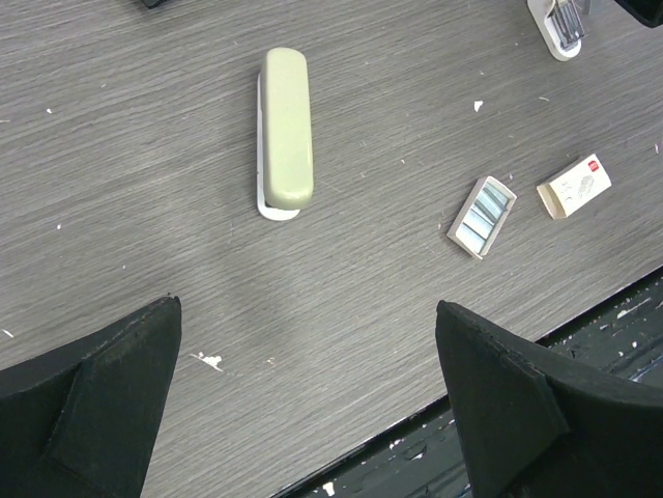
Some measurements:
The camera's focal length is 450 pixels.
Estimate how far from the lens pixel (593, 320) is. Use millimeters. It's roughly 382 millimeters from the lens.
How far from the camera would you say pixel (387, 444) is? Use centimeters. Looks like 32.2 centimeters.
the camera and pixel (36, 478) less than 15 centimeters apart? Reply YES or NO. YES
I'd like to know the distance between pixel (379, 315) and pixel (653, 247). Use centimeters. 26.8 centimeters
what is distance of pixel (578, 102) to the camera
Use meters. Close to 0.391 meters.
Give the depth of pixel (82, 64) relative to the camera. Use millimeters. Close to 278 millimeters.
